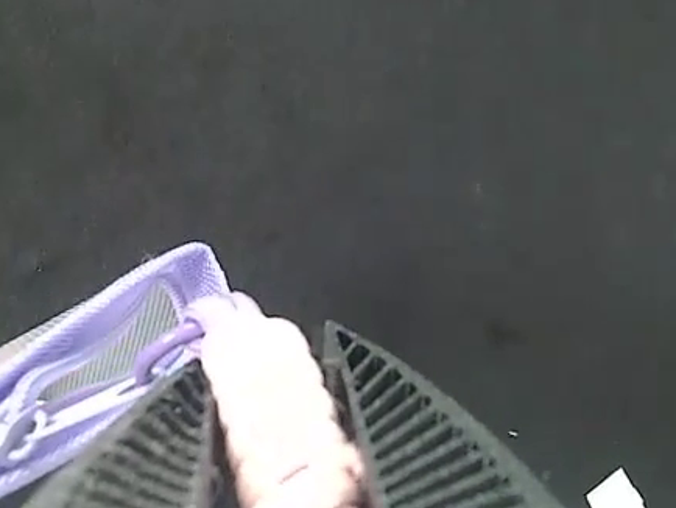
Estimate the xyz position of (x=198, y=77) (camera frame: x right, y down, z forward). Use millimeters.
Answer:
(-66, -84, 334)

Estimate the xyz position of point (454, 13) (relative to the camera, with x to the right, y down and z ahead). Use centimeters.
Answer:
(5.9, -12.3, 35.7)

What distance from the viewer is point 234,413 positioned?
106 mm

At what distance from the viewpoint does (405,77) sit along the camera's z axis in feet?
1.14

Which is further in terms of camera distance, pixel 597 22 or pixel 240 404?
pixel 597 22

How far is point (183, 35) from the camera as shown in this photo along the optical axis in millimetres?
336

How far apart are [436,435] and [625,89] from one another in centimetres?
32.0

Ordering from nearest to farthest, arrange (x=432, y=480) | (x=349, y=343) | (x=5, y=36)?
(x=432, y=480)
(x=349, y=343)
(x=5, y=36)

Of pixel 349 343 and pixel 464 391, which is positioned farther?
pixel 464 391

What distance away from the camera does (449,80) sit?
0.35m

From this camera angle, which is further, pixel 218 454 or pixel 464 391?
pixel 464 391

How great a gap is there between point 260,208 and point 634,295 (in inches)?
7.41

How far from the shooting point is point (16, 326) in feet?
1.01

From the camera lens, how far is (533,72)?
0.36 m

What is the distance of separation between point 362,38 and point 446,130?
62mm

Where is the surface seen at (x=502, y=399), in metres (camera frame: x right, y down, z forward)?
(0.077, 0.068, 0.333)

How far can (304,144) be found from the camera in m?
0.34

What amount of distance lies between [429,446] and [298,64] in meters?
0.27

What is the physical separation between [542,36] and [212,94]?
171 mm

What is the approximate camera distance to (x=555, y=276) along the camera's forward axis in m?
0.34

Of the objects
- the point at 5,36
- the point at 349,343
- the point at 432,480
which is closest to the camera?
the point at 432,480

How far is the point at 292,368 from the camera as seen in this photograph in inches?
4.45

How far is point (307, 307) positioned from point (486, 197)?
0.10 m
